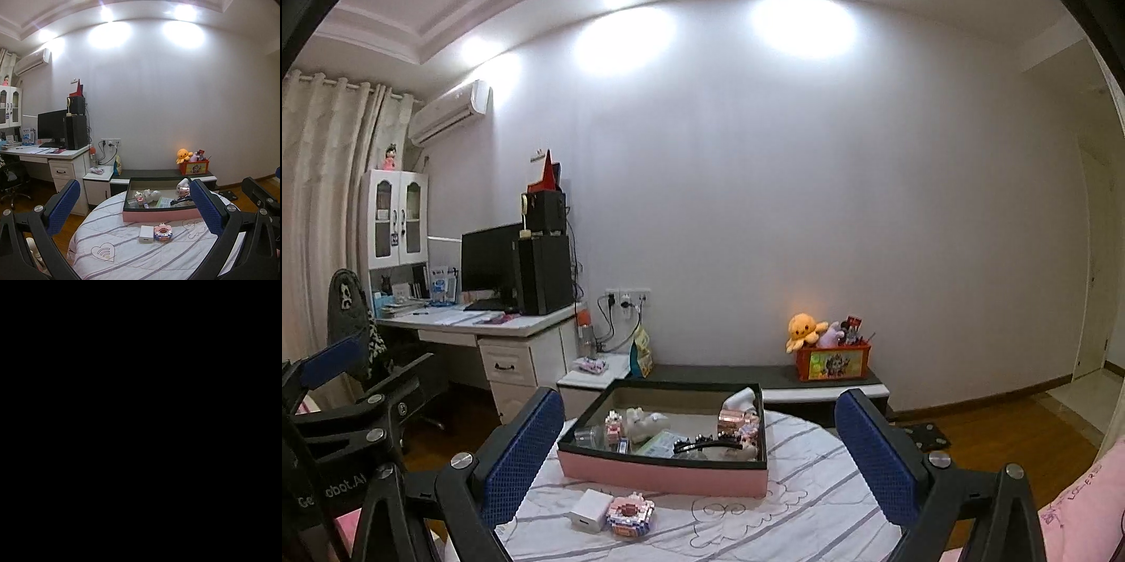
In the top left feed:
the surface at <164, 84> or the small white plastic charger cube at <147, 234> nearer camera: small white plastic charger cube at <147, 234>
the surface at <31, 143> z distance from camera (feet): 5
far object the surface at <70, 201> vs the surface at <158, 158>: surface at <158, 158>
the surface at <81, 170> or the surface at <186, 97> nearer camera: surface at <81, 170>
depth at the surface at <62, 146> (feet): 4
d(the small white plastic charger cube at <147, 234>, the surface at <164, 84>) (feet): 5
